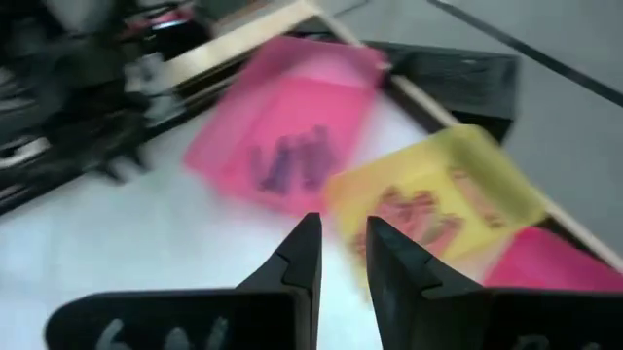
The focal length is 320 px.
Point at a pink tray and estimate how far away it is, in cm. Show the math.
Location: (274, 144)
Opposite edges: (231, 88), (352, 146)
Apparent span = sqrt((352 - 231)^2 + (146 - 88)^2) = 134 px
True span: about 19.0 cm
Depth = focal length * true span / apparent span = 320 * 19.0 / 134 = 45.4 cm
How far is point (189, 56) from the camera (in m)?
0.590
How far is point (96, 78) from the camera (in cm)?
34.9
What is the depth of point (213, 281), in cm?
36.5
